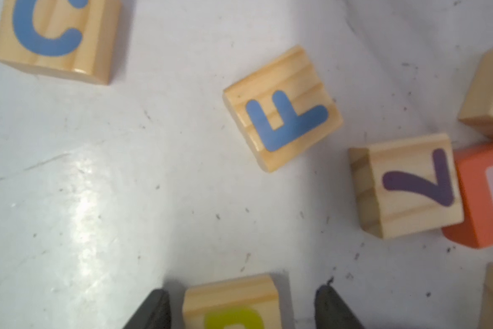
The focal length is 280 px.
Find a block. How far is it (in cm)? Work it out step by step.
Location: (282, 107)
Edge pixels: (243, 134), (323, 84)
Size in pixels = √((323 - 243)² + (134 - 84)²) = 94 px
True size ≈ 3.1 cm
Distance from the camera = focal length · true size / size in pixels = 280 · 3.1 / 94 = 9.2 cm
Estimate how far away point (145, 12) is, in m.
0.102
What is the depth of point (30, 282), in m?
0.094
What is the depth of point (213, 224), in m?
0.101
